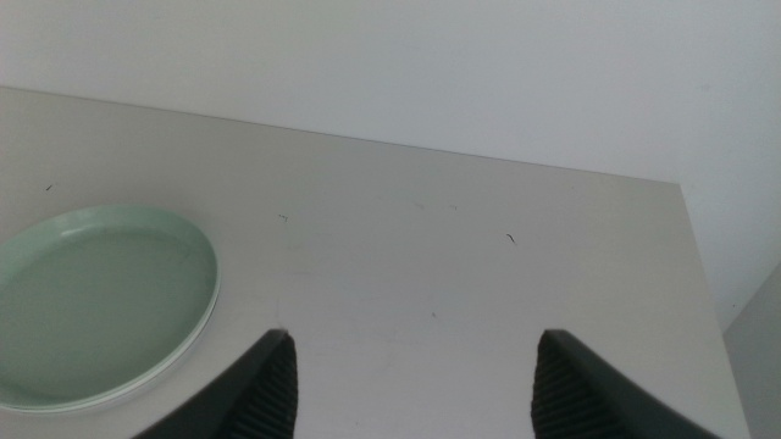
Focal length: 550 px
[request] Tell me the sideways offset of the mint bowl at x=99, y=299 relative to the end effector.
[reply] Left by 238mm.
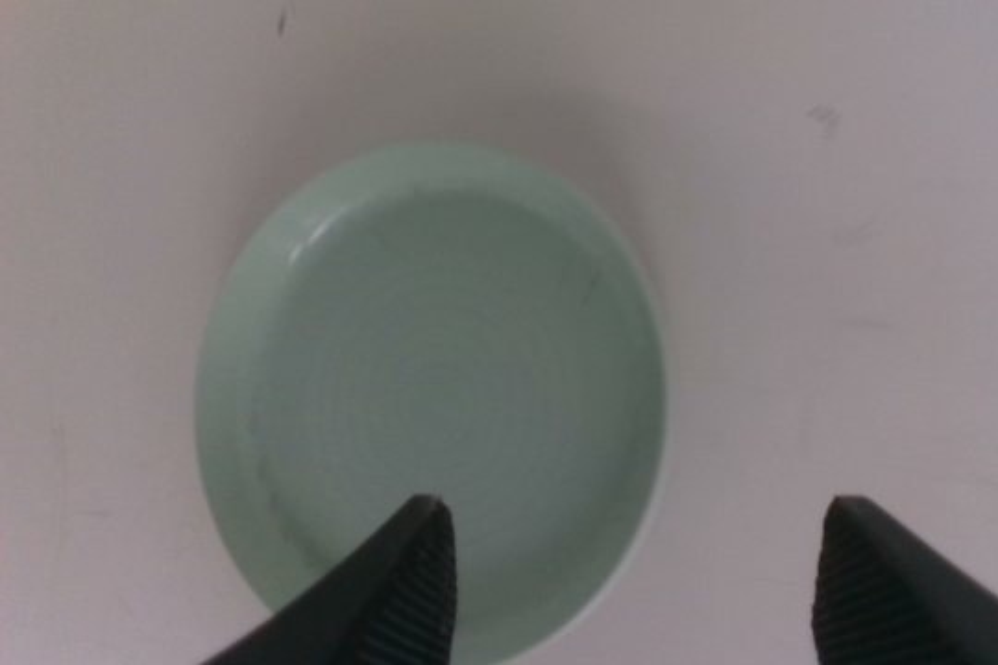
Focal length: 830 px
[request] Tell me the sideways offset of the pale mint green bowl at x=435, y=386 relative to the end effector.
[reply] Left by 67mm.
